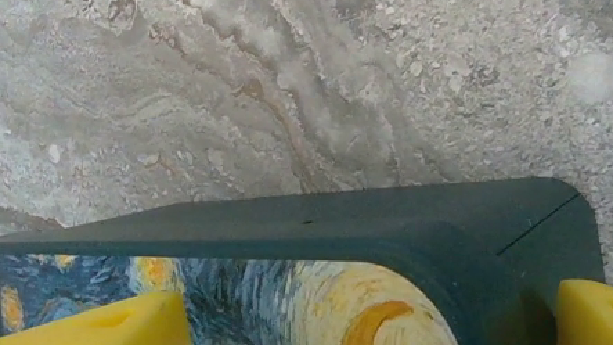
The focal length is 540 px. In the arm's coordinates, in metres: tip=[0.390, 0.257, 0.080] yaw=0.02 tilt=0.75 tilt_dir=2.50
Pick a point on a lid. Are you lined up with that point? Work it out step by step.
Lid: at (334, 331)
Going straight down, the gripper lands at: (367, 314)
Gap right in the picture ≈ 0.004 m
Gap up in the picture ≈ 0.002 m
Picture right, in the arm's axes = (cos(yaw), sin(yaw)) = (cos(0.02), sin(0.02)) = (1.000, 0.020)
Picture up, in the arm's axes = (-sin(yaw), cos(yaw)) = (-0.020, 1.000)
Move = gap right × picture right + gap up × picture up = 0.004 × (1.000, 0.020) + 0.002 × (-0.020, 1.000) = (0.004, 0.002) m
Target = tip + move = (0.390, 0.257) + (0.004, 0.002) = (0.394, 0.259) m
Distance to move = √(0.004² + 0.002²) = 0.004 m
Lined up (within 0.02 m)? 0.004 < 0.02, so yes
